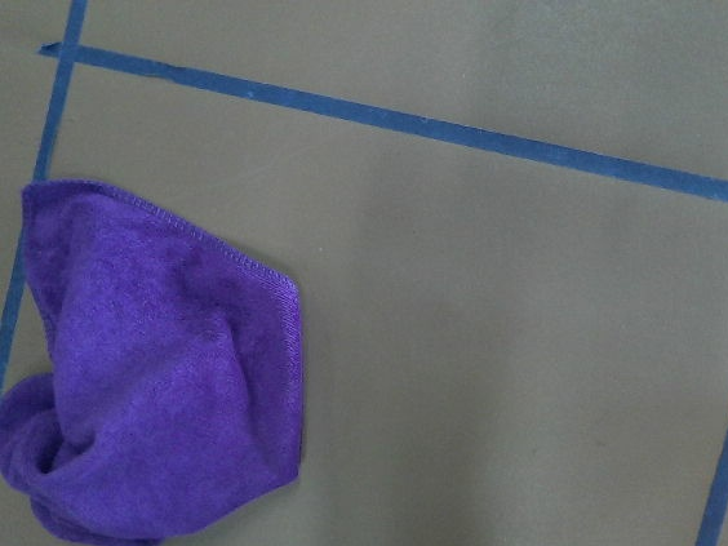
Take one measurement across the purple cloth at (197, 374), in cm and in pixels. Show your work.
Physical span ≈ 12.5 cm
Endpoints: (52, 359), (300, 386)
Apparent span = √((300 - 52)² + (386 - 359)²) = 249 px
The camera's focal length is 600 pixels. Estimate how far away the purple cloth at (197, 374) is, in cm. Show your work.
Distance = focal length × physical span / apparent span = 600 × 12.5 / 249 = 30.1 cm
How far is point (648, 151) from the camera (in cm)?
30.1
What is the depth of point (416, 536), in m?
0.323
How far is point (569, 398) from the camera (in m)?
0.310
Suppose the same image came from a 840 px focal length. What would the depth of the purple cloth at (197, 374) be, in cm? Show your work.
Distance = focal length × physical span / apparent span = 840 × 12.5 / 249 = 42.2 cm
